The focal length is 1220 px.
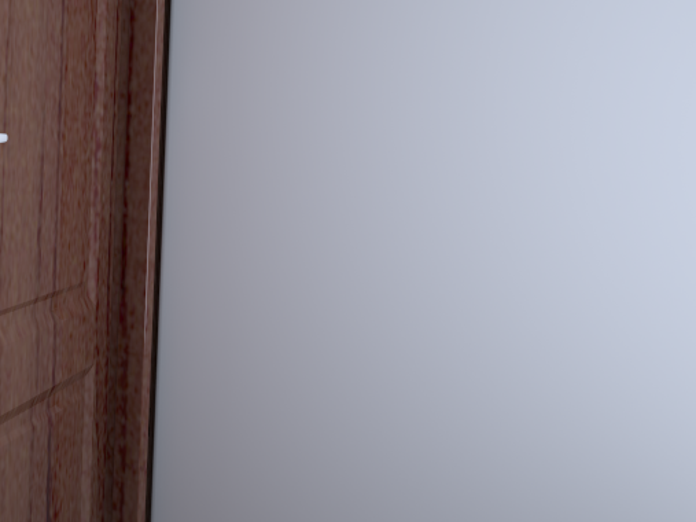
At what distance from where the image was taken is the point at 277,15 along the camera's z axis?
177 centimetres

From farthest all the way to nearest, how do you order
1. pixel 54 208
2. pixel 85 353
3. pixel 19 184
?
pixel 85 353
pixel 54 208
pixel 19 184

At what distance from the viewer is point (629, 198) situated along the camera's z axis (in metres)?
1.52

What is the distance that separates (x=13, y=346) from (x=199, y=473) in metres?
0.48

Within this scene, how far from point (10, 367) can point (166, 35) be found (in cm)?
66

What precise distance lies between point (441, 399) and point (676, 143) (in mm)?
460

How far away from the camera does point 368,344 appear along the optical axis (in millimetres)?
1727

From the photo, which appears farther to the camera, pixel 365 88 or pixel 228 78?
pixel 228 78

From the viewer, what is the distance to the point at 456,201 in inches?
64.5

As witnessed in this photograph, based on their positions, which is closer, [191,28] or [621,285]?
[621,285]

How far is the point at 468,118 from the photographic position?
5.32ft

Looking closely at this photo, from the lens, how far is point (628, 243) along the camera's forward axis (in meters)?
1.52

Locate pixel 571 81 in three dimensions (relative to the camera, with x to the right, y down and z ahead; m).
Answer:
(0.28, -0.22, 1.54)

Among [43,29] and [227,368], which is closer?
[43,29]

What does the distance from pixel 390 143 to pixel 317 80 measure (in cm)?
15

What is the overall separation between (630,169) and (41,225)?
76 centimetres

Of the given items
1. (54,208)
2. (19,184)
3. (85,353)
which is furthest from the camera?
(85,353)

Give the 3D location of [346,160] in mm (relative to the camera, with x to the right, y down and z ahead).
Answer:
(-3, -143, 1727)

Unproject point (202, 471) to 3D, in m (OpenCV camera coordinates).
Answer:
(-0.23, 0.33, 1.91)

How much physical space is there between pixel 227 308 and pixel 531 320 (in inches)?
19.6

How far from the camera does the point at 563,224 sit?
1562mm

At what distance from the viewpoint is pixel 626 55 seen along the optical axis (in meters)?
1.51

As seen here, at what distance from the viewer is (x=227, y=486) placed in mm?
1881
